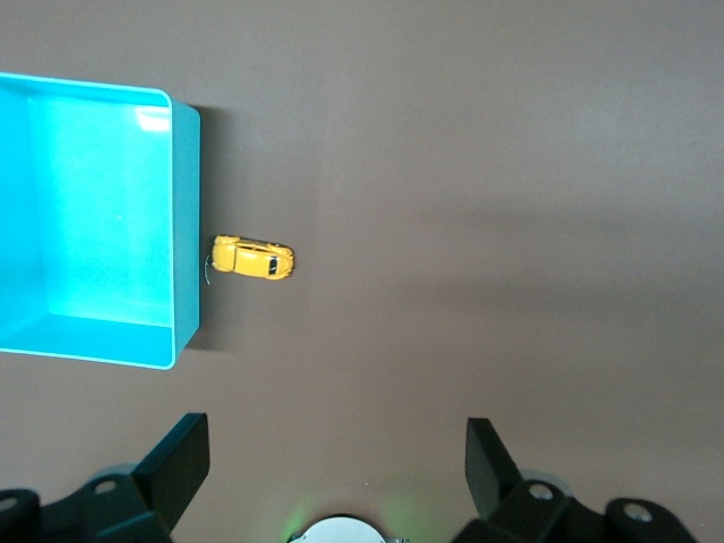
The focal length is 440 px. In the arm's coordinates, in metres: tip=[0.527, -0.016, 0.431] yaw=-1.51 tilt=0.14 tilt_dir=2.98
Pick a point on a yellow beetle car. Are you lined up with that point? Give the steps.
Yellow beetle car: pixel (240, 255)
Where the gripper would land: (368, 248)
Gap right in the picture ≈ -0.164 m
Gap up in the picture ≈ 0.000 m
Picture right, in the arm's axes = (cos(yaw), sin(yaw)) = (cos(-1.51), sin(-1.51)) = (0.061, -0.998)
Picture up, in the arm's axes = (-sin(yaw), cos(yaw)) = (0.998, 0.061)
Move = gap right × picture right + gap up × picture up = -0.164 × (0.061, -0.998) + 0.000 × (0.998, 0.061) = (-0.010, 0.164) m
New position = tip + move = (0.527, -0.016) + (-0.010, 0.164) = (0.517, 0.148) m
Distance to move = √((-0.010)² + 0.164²) = 0.164 m
Lined up (within 0.02 m)? 0.164 ≥ 0.02, so no
